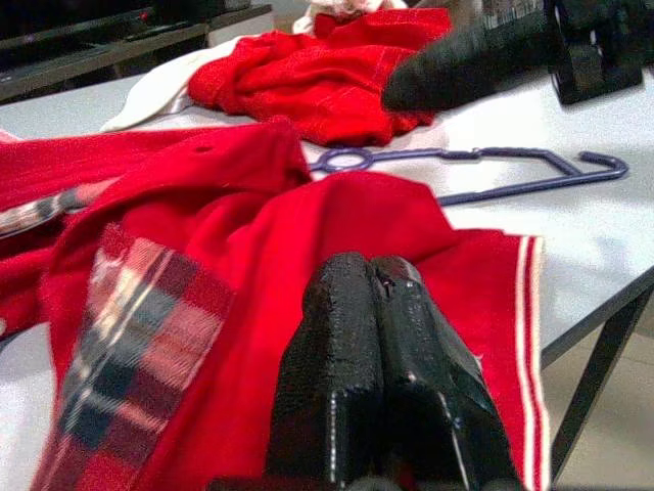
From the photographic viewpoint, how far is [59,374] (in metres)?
0.163

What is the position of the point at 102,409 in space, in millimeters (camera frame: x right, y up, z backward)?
(-69, -50, -126)

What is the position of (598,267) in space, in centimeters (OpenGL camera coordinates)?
(14.1, -1.0, -21.3)

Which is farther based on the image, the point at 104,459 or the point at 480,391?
the point at 104,459

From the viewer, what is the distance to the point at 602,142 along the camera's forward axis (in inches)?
12.78

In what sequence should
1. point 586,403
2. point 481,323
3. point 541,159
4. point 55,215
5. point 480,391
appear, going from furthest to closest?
point 586,403 > point 541,159 > point 55,215 > point 481,323 > point 480,391

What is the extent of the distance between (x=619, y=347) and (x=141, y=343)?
61.1cm

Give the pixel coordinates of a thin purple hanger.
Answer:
(470,157)

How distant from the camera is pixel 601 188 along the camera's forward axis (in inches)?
10.69

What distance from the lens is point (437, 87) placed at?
181 millimetres

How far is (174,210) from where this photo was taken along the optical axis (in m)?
0.185

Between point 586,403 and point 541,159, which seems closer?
point 541,159

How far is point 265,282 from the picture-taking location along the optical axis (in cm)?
15.6

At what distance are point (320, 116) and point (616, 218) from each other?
0.783ft

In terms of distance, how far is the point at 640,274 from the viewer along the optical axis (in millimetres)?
208

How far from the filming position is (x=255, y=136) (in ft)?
0.646

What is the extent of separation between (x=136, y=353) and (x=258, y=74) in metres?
0.365

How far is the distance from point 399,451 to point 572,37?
0.168 metres
